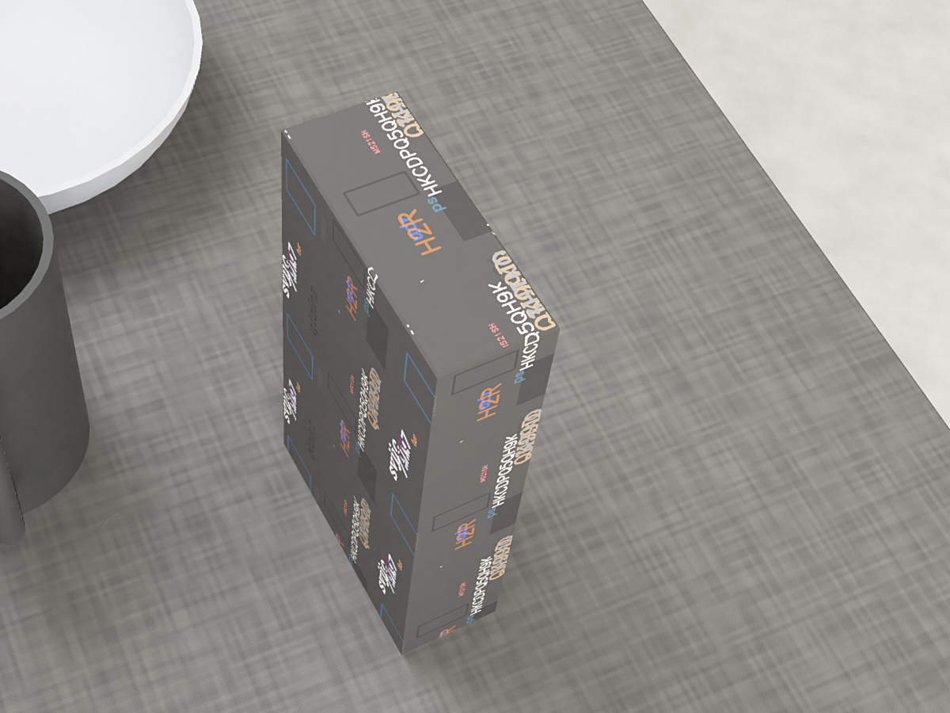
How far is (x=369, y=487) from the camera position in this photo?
20.02 inches

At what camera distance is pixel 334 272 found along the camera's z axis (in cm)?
45.9

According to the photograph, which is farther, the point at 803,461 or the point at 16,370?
the point at 803,461

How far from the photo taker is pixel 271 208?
65.6 cm

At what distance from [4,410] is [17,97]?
20.3cm

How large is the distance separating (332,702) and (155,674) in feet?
0.195

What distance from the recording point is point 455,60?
0.713 m

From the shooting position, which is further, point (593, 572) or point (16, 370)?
point (593, 572)

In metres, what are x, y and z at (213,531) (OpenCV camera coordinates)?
(-0.092, 0.062, 0.570)

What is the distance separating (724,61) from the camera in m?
1.774

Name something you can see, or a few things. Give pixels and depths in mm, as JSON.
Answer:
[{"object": "box", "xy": [406, 365], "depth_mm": 431}]

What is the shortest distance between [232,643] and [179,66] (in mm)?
243

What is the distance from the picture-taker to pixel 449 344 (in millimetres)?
418

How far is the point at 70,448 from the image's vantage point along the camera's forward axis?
1.852 feet

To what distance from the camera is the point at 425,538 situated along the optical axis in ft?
1.591

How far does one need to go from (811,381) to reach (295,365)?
0.213 meters

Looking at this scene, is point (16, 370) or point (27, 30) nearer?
point (16, 370)

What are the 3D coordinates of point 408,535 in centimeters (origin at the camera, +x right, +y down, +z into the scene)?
(-2.0, 5.4, 48.9)
